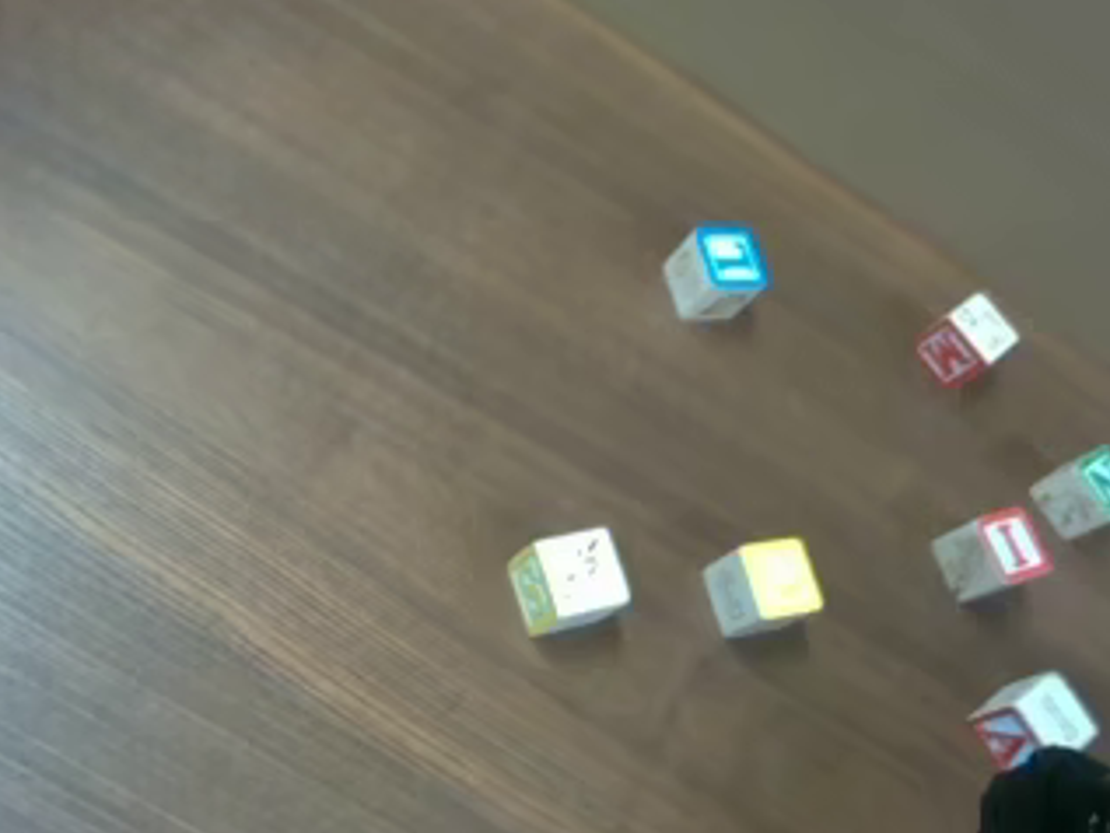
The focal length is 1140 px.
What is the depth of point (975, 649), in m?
0.49
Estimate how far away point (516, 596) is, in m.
0.43
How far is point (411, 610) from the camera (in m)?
0.41
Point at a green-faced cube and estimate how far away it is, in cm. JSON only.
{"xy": [1090, 491], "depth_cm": 51.8}
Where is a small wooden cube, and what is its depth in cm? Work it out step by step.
Position in the image: (765, 593)
Endpoints: (712, 603), (812, 570)
Span in pixels = √((812 - 712)² + (603 - 570)²) = 105 px
True span ≈ 4.0 cm
Depth = focal length · true span / span in pixels = 1140 · 4.0 / 105 = 43.4 cm
